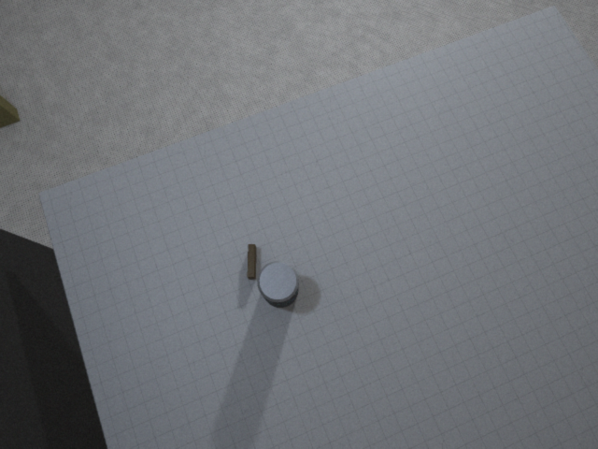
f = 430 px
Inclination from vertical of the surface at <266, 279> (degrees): 90
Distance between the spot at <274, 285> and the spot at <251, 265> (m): 0.114
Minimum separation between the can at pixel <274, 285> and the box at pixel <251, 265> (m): 0.017
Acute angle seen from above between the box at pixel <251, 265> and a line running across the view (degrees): 90
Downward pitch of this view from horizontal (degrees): 75
